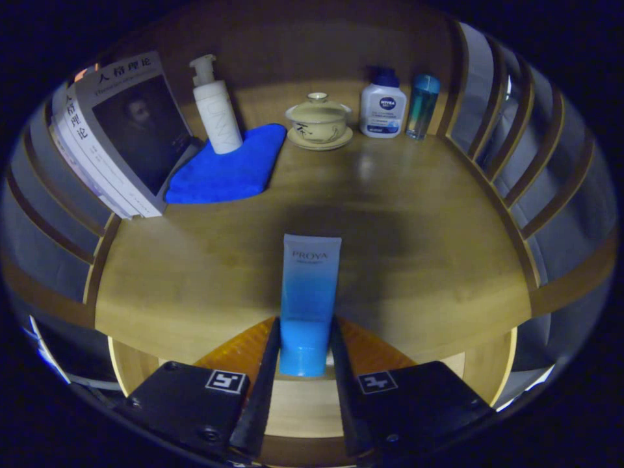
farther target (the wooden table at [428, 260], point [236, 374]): the wooden table at [428, 260]
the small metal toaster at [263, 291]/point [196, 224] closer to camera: no small metal toaster in this image
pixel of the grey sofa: can't see any grey sofa
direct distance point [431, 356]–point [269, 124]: 37 cm
